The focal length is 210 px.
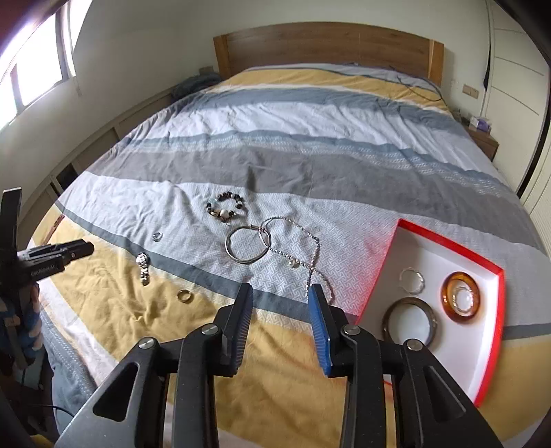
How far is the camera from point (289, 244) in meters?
0.30

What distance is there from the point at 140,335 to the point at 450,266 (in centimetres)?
44.8

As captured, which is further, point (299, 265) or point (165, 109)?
point (165, 109)

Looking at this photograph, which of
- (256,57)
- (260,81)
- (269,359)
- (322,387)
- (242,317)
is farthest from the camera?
(256,57)

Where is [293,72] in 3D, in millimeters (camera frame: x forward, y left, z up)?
(1035, -85, 999)

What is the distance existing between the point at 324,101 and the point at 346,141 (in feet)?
1.34

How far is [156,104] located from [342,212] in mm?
1932

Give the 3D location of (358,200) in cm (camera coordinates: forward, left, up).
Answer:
(33.7, -13.1, 5.7)

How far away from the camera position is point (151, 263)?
0.987 feet

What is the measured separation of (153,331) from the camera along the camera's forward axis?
22.3cm

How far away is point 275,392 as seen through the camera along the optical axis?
179 millimetres

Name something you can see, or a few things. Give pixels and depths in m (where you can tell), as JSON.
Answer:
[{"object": "thin silver hoop", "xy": [411, 280]}, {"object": "nightstand", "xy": [484, 137]}, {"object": "red-rimmed white tray", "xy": [447, 243], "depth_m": 0.229}, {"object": "amber bangle", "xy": [460, 302]}, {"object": "metal watch", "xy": [143, 266], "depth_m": 0.297}, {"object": "dark bangle", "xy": [407, 322]}]

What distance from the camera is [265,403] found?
17.2cm

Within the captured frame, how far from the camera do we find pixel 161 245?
32.1cm

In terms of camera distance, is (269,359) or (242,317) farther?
(269,359)

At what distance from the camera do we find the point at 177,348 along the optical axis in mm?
67

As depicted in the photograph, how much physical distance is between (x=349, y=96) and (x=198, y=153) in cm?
75.4

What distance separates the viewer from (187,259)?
0.30 metres
